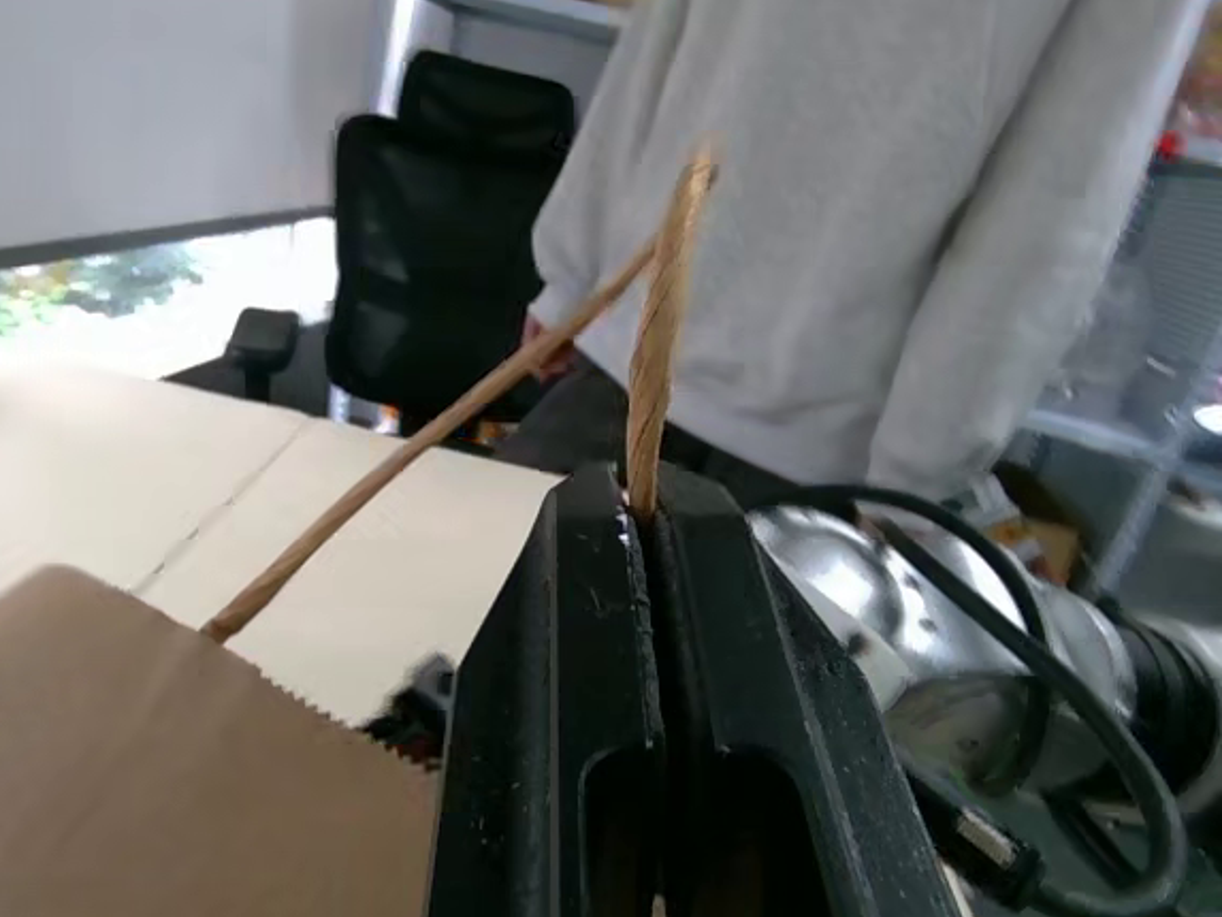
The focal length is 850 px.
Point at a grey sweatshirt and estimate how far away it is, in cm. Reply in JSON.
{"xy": [883, 161], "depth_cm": 56.9}
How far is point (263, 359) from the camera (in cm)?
104.5
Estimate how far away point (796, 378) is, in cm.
64.4
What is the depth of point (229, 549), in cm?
46.3
